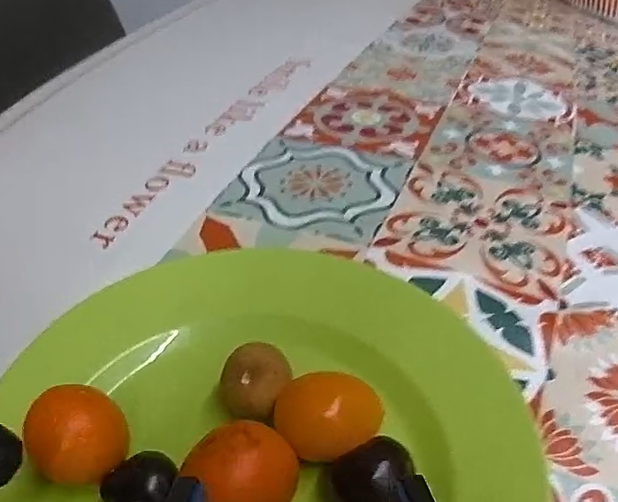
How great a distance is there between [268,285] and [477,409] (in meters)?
0.10

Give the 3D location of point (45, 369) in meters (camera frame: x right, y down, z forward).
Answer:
(-0.109, 0.046, 0.204)

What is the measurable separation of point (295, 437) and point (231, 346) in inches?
2.42

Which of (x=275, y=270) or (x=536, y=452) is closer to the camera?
(x=536, y=452)

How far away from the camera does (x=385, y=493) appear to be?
0.509 feet

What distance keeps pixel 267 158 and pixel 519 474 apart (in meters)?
0.25

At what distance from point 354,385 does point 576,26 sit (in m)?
0.61

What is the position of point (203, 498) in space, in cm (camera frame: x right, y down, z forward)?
(-2.3, 5.2, 10.7)

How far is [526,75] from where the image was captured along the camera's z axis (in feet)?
1.46

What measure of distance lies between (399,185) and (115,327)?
7.12 inches

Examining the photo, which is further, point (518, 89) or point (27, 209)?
point (518, 89)

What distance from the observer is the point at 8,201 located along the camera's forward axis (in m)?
0.34

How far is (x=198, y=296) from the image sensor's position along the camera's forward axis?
0.763 feet

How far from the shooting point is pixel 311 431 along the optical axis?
0.17 metres

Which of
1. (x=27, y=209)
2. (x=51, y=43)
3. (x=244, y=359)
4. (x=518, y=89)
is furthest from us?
(x=51, y=43)

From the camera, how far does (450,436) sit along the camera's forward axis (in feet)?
0.59

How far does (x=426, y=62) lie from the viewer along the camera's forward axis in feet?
1.53

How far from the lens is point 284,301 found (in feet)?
0.75

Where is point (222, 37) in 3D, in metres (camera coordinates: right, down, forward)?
(-0.089, -0.230, 0.547)

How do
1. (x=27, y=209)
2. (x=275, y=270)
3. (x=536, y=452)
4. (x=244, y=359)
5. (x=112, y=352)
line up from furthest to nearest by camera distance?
(x=27, y=209) → (x=275, y=270) → (x=112, y=352) → (x=244, y=359) → (x=536, y=452)

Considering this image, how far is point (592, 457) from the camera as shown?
0.18 meters

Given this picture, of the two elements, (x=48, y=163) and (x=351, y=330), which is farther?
(x=48, y=163)

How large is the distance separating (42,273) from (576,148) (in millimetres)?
355
